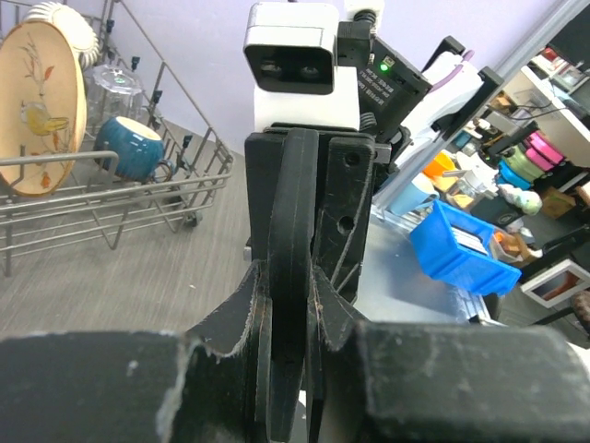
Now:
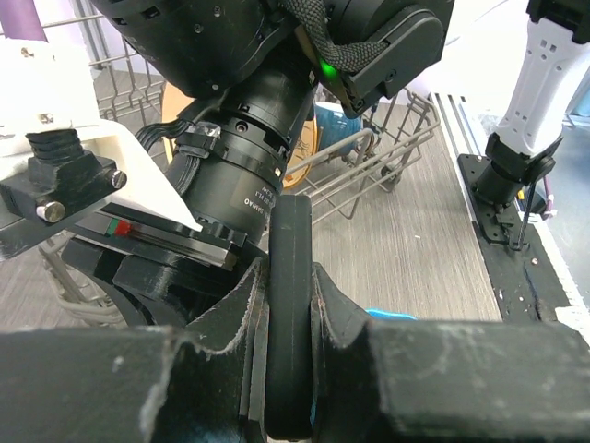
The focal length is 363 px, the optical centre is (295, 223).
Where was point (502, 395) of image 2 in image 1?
on the gripper
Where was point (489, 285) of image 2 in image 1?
hidden
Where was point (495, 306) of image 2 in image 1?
hidden
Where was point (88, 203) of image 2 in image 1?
out of view
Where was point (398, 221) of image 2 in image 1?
[179, 266]
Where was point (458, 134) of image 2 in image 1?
hidden
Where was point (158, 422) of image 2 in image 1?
on the gripper
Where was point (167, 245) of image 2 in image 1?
out of view
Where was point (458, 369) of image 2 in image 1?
on the gripper
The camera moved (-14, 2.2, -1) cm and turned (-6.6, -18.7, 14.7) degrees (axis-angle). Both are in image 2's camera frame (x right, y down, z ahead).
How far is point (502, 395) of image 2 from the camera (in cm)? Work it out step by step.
Match in image 1: it moves with the camera, so can't triangulate
Estimated depth ≈ 3.0 cm
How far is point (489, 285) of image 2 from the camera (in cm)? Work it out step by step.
Match in image 1: hidden, so can't triangulate
Estimated depth ≈ 50.7 cm
